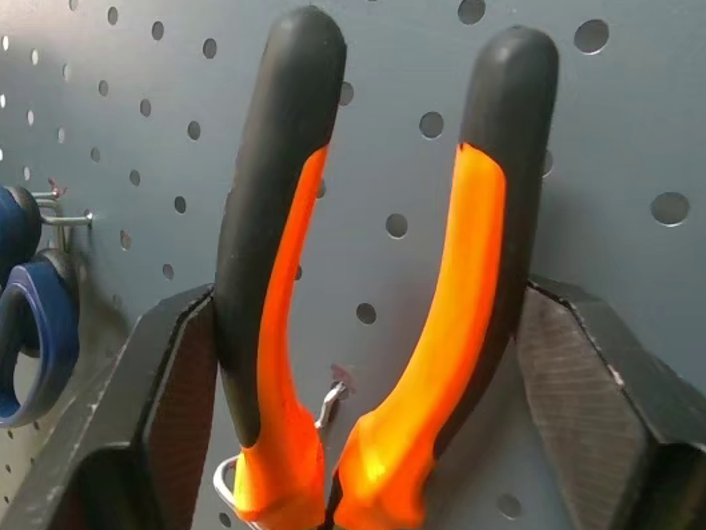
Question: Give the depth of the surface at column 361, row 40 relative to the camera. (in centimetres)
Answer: 11.9

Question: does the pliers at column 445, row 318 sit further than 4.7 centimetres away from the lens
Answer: Yep

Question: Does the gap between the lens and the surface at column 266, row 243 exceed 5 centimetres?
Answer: Yep

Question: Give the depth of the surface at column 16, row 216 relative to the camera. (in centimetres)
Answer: 16.9

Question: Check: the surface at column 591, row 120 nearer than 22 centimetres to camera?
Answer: Yep

